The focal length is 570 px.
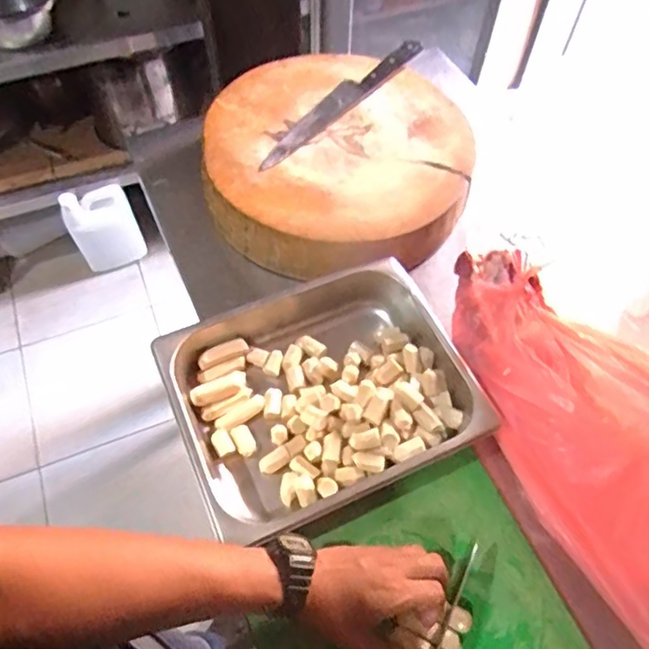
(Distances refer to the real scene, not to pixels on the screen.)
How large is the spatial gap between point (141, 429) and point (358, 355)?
1034 mm

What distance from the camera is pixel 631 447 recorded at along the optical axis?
567mm

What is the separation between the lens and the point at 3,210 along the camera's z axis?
1.524 metres

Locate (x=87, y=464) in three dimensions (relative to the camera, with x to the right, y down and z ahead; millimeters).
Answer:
(-624, 369, 1501)

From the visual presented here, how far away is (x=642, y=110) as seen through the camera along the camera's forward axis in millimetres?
2153

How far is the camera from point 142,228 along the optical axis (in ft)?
5.630

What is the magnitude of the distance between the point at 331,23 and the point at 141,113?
0.590 meters

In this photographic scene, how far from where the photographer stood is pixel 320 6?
1.380m

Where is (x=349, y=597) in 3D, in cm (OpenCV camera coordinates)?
(2.2, 23.8, 49.7)

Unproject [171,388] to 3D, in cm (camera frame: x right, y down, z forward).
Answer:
(-17.4, 7.3, 64.6)

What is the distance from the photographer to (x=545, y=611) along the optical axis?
1.849 feet

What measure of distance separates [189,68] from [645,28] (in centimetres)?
164.3

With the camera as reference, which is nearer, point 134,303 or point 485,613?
point 485,613

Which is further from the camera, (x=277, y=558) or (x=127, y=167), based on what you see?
(x=127, y=167)

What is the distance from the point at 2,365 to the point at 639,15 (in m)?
2.414

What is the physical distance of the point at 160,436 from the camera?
5.026 feet

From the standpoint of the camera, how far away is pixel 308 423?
64.5 cm

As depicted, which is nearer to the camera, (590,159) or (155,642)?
(155,642)

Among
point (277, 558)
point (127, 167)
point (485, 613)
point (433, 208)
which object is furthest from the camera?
point (127, 167)

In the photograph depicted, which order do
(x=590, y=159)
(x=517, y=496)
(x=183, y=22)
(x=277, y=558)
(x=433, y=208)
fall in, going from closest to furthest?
(x=277, y=558) → (x=517, y=496) → (x=433, y=208) → (x=183, y=22) → (x=590, y=159)

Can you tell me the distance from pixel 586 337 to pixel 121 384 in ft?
4.439

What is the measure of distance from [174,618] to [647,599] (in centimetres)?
39.5

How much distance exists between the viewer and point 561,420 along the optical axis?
609mm
